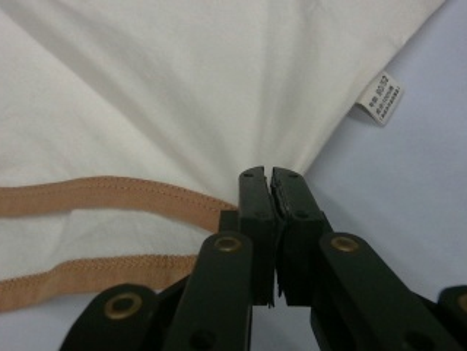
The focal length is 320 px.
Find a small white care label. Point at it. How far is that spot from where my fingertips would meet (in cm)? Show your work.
Where the fingertips would meet: pixel (266, 199), depth ≈ 11.2 cm
Small white care label: pixel (380, 98), depth ≈ 13.6 cm
Ahead = object depth - fingertip depth = 13.6 - 11.2 = 2.4 cm
Right of the fingertips ≈ 5.1 cm
Down from the fingertips ≈ -4.2 cm
Straight-line distance = √(ahead² + right² + down²) = √(2.4² + 5.1² + (-4.2)²) = 7.0 cm
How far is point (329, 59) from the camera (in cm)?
13.9
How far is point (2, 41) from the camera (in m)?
0.146
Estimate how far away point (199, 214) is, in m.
0.114
